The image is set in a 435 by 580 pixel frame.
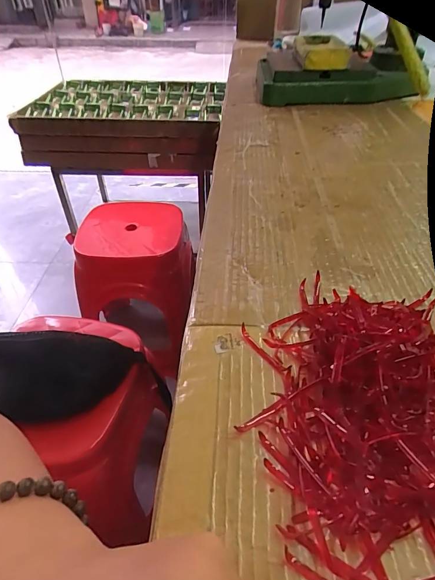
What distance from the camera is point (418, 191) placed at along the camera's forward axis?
380mm

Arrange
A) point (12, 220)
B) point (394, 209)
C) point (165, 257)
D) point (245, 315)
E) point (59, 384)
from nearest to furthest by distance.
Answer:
1. point (245, 315)
2. point (394, 209)
3. point (59, 384)
4. point (165, 257)
5. point (12, 220)

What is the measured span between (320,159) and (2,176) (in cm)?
225.0

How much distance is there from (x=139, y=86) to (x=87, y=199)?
90.6cm

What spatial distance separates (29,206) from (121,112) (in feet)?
3.573

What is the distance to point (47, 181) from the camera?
75.53 inches

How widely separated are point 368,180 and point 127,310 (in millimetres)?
1139

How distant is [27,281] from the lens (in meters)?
1.435

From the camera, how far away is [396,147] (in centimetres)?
47.4

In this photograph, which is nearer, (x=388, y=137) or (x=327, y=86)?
(x=388, y=137)

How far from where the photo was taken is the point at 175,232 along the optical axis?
0.870m

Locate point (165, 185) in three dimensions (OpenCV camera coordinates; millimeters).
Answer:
(-282, -565, 1934)

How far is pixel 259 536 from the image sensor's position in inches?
6.16

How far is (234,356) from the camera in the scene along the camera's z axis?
22.8cm

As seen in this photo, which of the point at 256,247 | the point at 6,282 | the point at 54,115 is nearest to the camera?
the point at 256,247

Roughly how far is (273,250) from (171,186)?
1744 millimetres

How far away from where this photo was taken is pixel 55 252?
1.584 meters

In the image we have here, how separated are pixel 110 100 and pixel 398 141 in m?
0.967

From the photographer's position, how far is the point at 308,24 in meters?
0.920

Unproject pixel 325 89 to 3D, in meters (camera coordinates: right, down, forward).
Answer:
(0.176, -0.325, 0.584)

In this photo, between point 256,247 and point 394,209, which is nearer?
point 256,247

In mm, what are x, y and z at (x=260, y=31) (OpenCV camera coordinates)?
(128, -768, 1069)

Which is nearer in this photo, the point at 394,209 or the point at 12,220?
the point at 394,209
